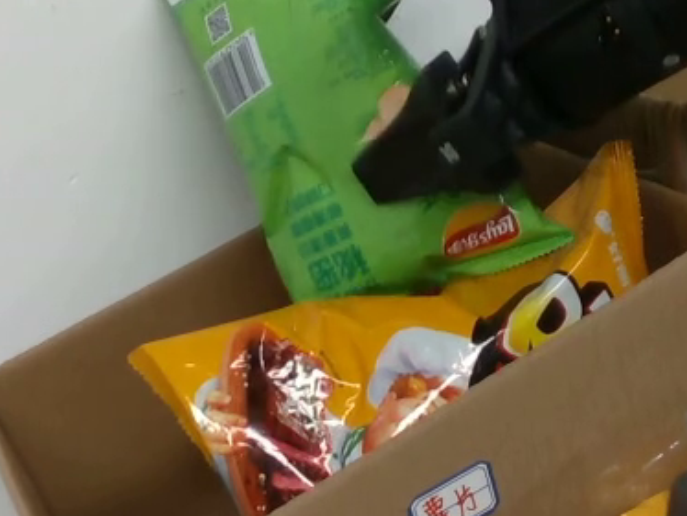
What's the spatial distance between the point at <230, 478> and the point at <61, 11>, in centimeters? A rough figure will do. roughly 24 cm
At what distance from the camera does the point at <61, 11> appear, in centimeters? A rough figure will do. roughly 53 cm
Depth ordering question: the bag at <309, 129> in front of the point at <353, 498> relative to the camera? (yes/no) no
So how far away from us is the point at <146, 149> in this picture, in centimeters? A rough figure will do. roughly 57 cm
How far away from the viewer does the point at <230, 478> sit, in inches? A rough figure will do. roughly 17 in
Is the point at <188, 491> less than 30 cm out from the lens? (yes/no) no
